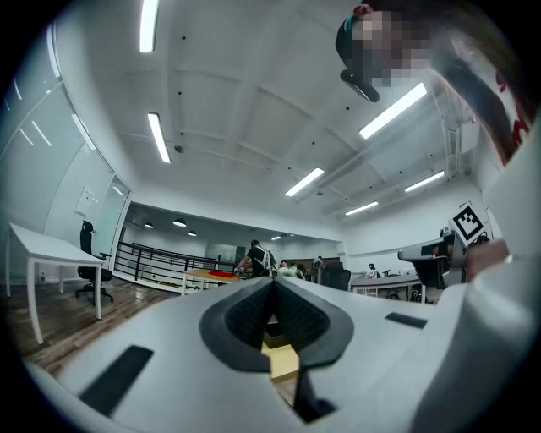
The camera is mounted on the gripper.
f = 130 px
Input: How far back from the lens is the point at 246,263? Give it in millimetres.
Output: The camera is separated from the point at 246,263 by 2490 mm.
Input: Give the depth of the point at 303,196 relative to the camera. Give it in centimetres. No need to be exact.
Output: Measured from the camera, the point at 303,196 is 438 cm away.
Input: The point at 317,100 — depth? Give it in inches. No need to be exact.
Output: Measured from the camera, the point at 317,100 is 70 in away.
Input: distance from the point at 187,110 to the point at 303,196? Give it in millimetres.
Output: distance from the point at 187,110 to the point at 303,196 is roughly 4098 mm
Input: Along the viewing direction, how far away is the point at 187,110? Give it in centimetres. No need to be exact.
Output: The camera is separated from the point at 187,110 by 190 cm.
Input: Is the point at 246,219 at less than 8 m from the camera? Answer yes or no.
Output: Yes.
